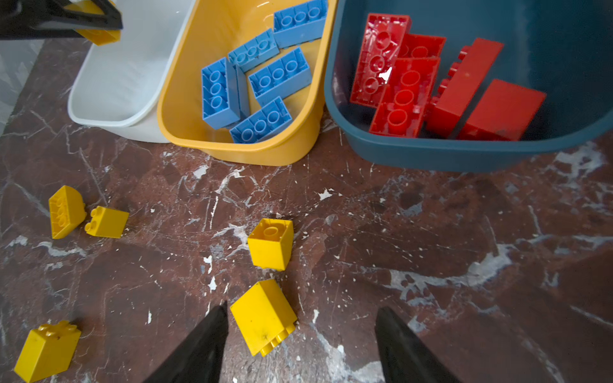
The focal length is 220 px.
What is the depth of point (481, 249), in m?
0.161
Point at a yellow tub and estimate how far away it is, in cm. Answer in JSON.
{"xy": [224, 24], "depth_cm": 27.4}
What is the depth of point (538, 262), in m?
0.150
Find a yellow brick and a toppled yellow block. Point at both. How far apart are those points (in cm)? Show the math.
Yellow brick: pixel (262, 311), depth ≈ 16.7 cm
Toppled yellow block: pixel (271, 238), depth ≈ 18.8 cm
Offset across the image ≈ 4.9 cm
Depth offset = 18.8 - 16.7 = 2.1 cm
Total distance = sqrt(offset across the image^2 + depth offset^2) = sqrt(4.9^2 + 2.1^2) = 5.3 cm
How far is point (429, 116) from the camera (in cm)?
18.0
